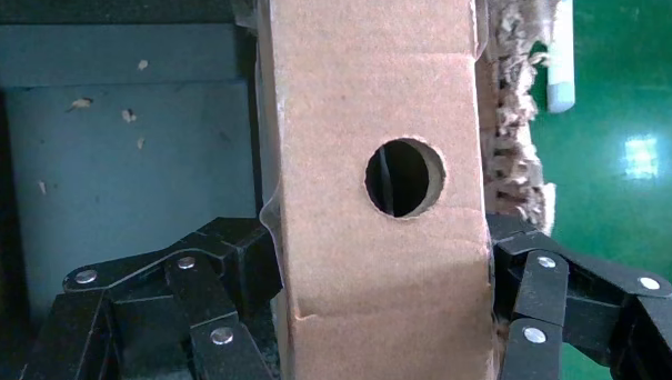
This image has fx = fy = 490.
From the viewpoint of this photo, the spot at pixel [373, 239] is 12 cm away.
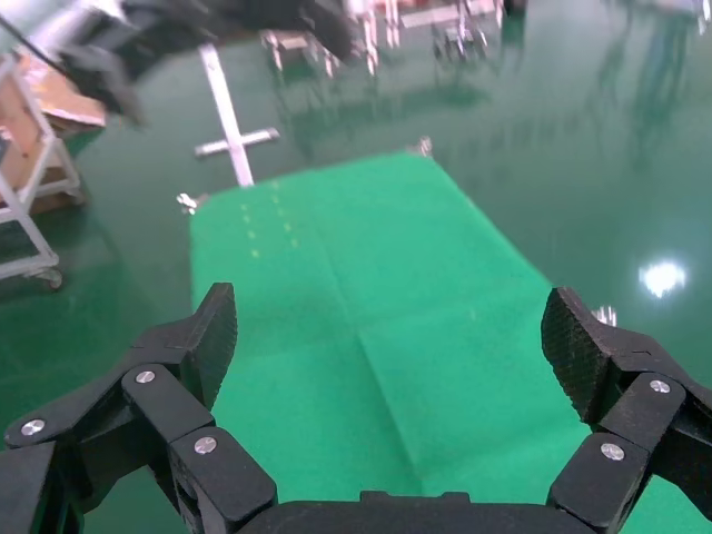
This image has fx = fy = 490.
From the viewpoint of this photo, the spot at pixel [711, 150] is 228 cm away.
